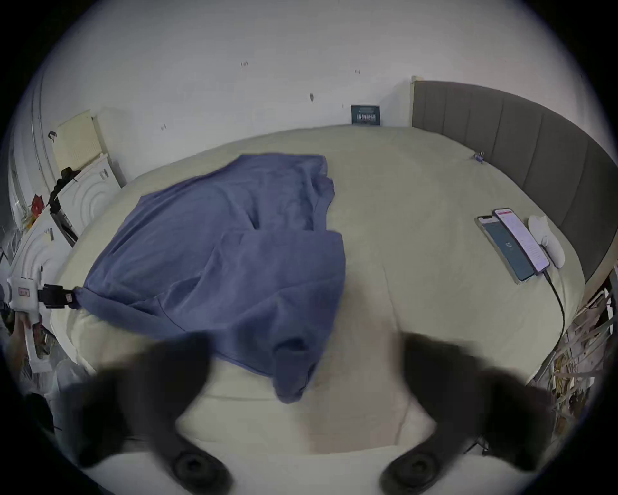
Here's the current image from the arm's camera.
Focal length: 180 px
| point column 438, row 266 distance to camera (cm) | 18.7 |
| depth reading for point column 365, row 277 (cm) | 19.3 |
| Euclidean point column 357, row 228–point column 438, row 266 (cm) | 11.8 |
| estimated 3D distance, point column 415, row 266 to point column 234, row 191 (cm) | 38.6 |
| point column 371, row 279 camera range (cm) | 19.1 |
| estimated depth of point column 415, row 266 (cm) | 19.3 |
